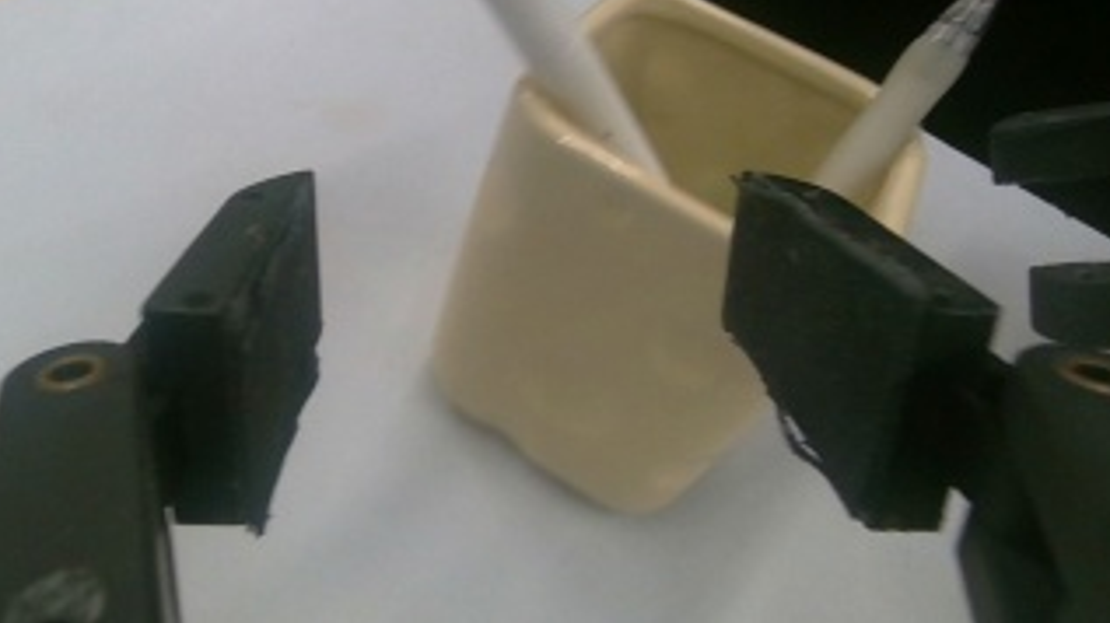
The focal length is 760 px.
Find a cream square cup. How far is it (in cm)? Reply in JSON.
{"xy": [590, 358], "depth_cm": 17.4}
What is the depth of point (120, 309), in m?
0.228
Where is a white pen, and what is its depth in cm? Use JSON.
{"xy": [884, 120], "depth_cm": 16.7}
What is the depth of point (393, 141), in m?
0.305
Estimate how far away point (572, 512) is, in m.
0.212
